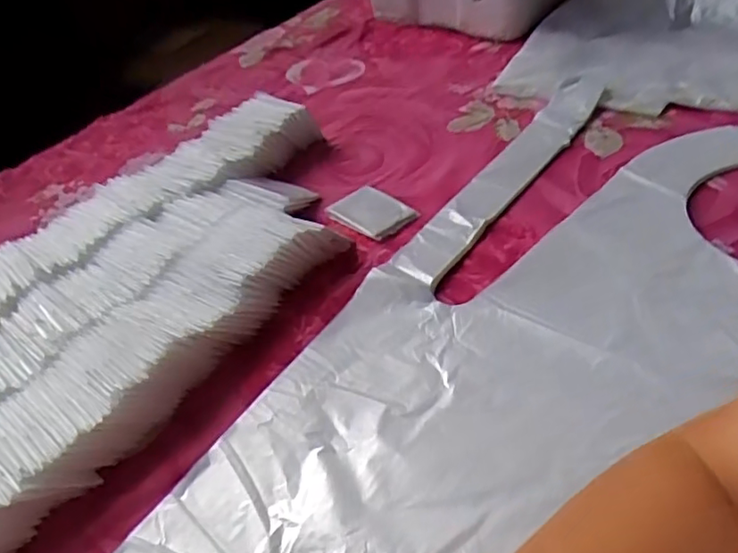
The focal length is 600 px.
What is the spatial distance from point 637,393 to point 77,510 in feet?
1.35

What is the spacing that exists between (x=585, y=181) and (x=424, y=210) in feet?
0.58

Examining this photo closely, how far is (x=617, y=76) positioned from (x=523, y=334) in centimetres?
45.0

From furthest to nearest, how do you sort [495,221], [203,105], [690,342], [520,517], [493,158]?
[203,105] → [493,158] → [495,221] → [690,342] → [520,517]

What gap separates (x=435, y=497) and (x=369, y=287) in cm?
20.2

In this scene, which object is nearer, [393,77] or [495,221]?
[495,221]

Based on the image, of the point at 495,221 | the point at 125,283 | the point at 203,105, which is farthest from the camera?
the point at 203,105

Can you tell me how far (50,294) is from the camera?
0.53 metres

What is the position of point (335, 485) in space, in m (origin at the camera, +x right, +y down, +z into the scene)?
(-0.023, 0.144, 0.407)

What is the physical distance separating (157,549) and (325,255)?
0.30 m

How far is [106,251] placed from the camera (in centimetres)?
56.8

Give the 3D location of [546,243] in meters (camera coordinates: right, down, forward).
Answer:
(0.169, -0.031, 0.566)

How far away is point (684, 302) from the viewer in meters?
0.49

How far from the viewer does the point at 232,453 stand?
433mm

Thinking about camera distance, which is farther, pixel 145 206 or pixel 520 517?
pixel 145 206

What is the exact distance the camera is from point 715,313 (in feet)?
1.58

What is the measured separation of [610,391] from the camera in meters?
0.44

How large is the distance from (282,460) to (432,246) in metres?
0.26

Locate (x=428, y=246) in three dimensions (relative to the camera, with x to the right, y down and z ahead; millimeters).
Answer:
(58, -29, 579)

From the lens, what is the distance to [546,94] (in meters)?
0.78

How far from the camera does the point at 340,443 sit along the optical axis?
1.423ft

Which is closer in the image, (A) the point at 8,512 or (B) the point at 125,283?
(A) the point at 8,512

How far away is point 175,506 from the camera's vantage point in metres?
0.41
